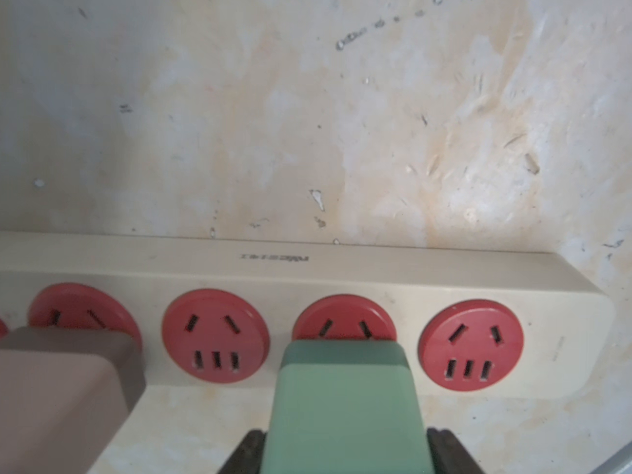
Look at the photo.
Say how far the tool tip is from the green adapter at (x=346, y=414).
16 mm
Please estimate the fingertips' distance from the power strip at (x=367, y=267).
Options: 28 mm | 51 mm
51 mm
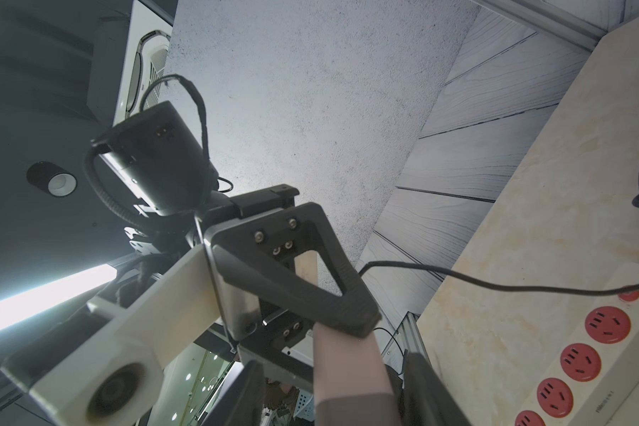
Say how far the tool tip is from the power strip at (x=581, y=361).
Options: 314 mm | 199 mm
314 mm
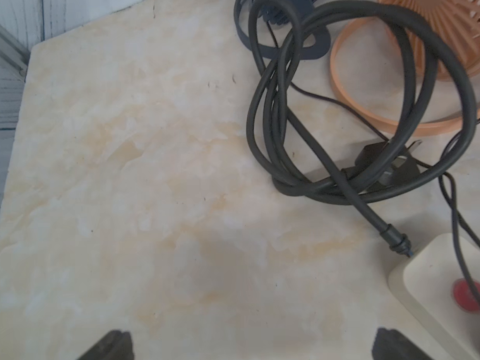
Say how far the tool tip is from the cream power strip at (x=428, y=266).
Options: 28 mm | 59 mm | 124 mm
124 mm
